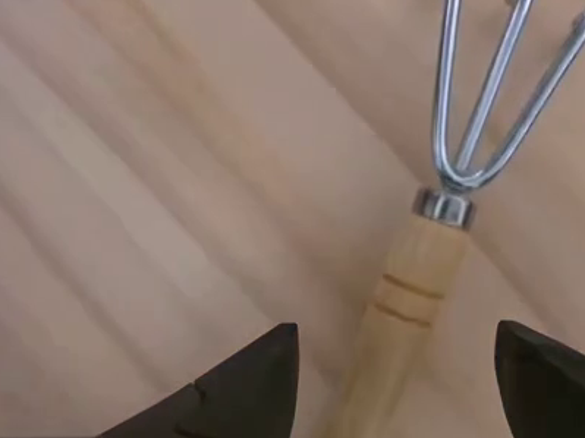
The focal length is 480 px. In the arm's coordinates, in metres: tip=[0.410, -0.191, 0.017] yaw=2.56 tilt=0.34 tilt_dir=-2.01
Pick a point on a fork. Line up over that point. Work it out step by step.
Fork: at (405, 289)
Going straight down, the gripper lands at: (399, 337)
Gap right in the picture ≈ 0.001 m
Gap up in the picture ≈ 0.011 m
Picture right, in the arm's axes = (cos(yaw), sin(yaw)) = (cos(2.56), sin(2.56)) = (-0.836, 0.549)
Picture up, in the arm's axes = (-sin(yaw), cos(yaw)) = (-0.549, -0.836)
Move = gap right · picture right + gap up · picture up = 0.001 · (-0.836, 0.549) + 0.011 · (-0.549, -0.836) = (-0.007, -0.009) m
Target = tip + move = (0.410, -0.191) + (-0.007, -0.009) = (0.403, -0.200) m
Distance to move = √((-0.007)² + (-0.009)²) = 0.011 m
Already lined up (within 0.02 m)? 0.011 < 0.02, so yes
